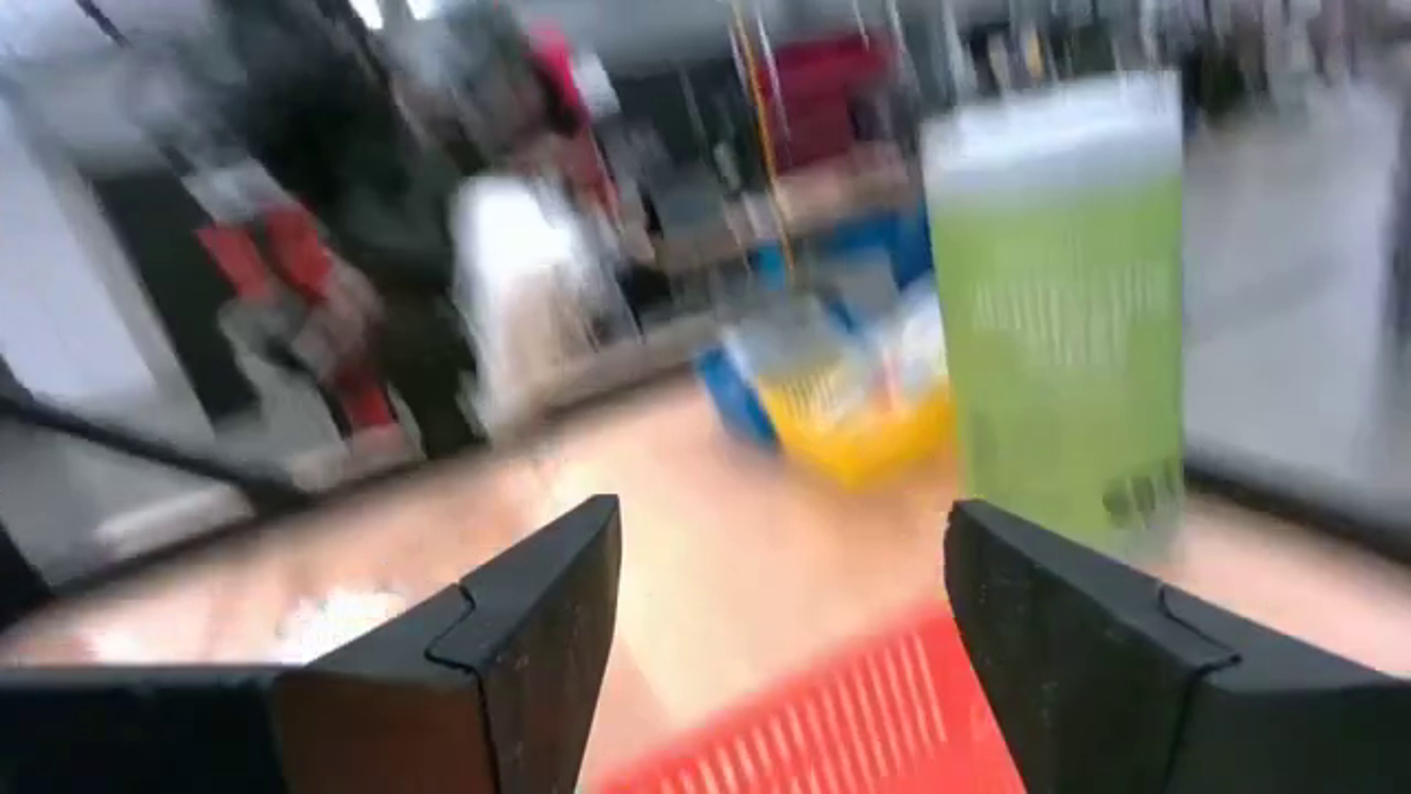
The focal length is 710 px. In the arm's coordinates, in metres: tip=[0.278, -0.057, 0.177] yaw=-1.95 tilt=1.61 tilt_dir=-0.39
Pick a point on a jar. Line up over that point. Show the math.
Jar: at (1059, 287)
Spot straight below the gripper: below the image
Error right in the image: about 0.134 m
Error up in the image: about 0.201 m
Image right, in the arm's axes = (cos(yaw), sin(yaw)) = (cos(-1.95), sin(-1.95)) = (-0.370, -0.929)
Image up, in the arm's axes = (-sin(yaw), cos(yaw)) = (0.929, -0.370)
Move = error right * image right + error up * image up = 0.134 * (-0.370, -0.929) + 0.201 * (0.929, -0.370) = (0.137, -0.199) m
New position = tip + move = (0.278, -0.057) + (0.137, -0.199) = (0.415, -0.256) m
Length of the move = sqrt(0.137^2 + (-0.199)^2) = 0.242 m
Lined up before the move (within 0.02 m)? 0.242 >= 0.02, so no
